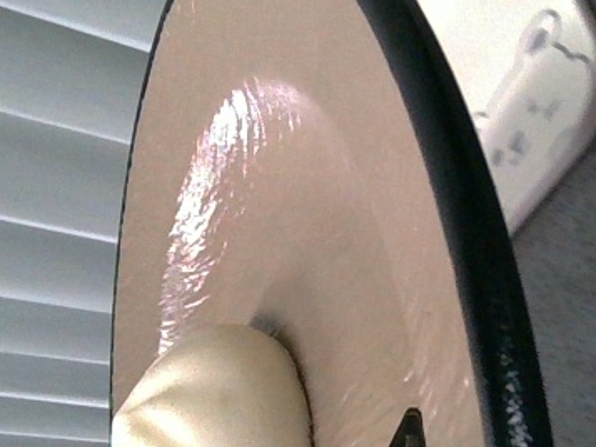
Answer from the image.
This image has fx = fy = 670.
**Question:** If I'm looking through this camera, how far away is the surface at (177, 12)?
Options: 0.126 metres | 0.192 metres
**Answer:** 0.192 metres

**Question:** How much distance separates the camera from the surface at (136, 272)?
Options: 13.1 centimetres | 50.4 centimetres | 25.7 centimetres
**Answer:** 25.7 centimetres

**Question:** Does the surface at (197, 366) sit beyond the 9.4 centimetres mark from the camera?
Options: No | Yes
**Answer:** Yes

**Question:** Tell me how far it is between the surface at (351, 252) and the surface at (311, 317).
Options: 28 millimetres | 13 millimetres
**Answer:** 28 millimetres

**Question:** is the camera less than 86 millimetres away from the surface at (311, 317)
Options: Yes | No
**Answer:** No

